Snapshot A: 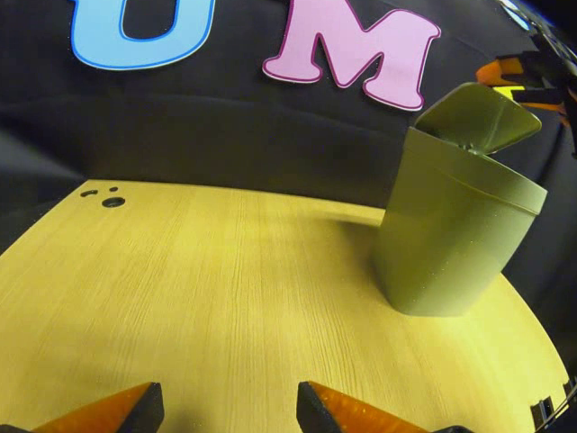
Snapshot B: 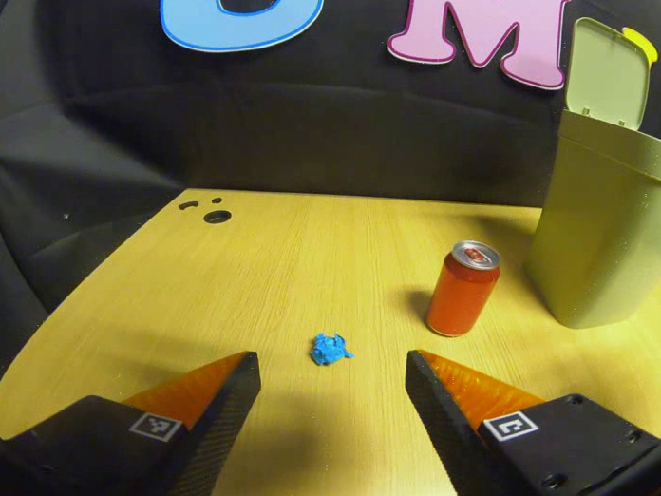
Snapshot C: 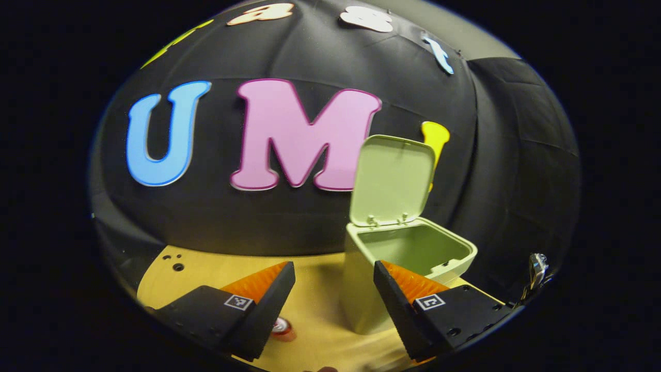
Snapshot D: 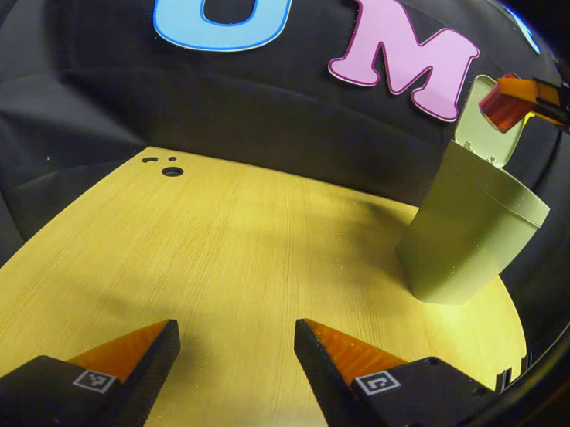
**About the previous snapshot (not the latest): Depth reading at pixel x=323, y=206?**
45.8 centimeters

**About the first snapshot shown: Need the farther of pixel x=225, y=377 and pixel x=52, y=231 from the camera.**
pixel x=52, y=231

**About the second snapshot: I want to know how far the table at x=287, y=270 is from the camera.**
42.6 centimeters

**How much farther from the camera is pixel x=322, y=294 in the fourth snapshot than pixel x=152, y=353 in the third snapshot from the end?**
9.5 centimeters

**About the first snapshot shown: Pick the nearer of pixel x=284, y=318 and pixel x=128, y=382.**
pixel x=128, y=382

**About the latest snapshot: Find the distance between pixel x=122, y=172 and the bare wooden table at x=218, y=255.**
38.0 centimeters

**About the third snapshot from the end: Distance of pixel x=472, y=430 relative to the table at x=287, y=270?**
36.7 centimeters

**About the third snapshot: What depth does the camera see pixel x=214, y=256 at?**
47.2 centimeters

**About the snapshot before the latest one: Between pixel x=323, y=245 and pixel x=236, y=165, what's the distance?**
39.4 centimeters

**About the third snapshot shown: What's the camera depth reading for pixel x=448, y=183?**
54.5 centimeters

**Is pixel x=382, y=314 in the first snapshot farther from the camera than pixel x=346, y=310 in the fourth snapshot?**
yes

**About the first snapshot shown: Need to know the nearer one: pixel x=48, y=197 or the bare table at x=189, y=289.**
the bare table at x=189, y=289

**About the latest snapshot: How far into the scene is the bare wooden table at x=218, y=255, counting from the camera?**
37.6 centimeters

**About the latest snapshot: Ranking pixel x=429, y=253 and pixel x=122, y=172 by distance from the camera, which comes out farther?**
pixel x=122, y=172

